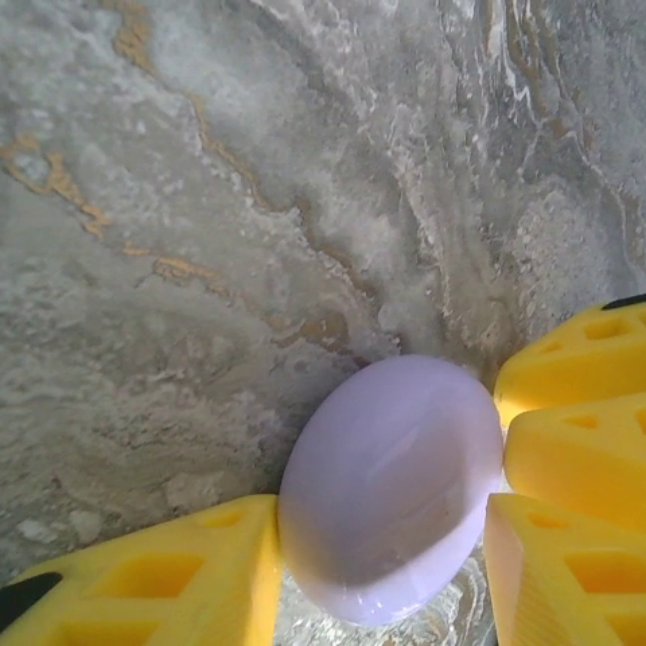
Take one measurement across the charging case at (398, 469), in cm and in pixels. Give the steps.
Real size: about 4.7 cm
Edges: (327, 612), (452, 362)
Size in the image = sqrt((452 - 327)^2 + (612 - 362)^2) = 280 px
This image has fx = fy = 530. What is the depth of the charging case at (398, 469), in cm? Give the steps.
Depth = focal length * real size / size in the image = 530 * 4.7 / 280 = 8.9 cm
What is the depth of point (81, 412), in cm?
6.8
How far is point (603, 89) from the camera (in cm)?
13.7
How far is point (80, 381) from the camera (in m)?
0.067
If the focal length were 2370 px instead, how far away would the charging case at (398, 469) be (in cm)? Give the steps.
Depth = focal length * real size / size in the image = 2370 * 4.7 / 280 = 39.8 cm
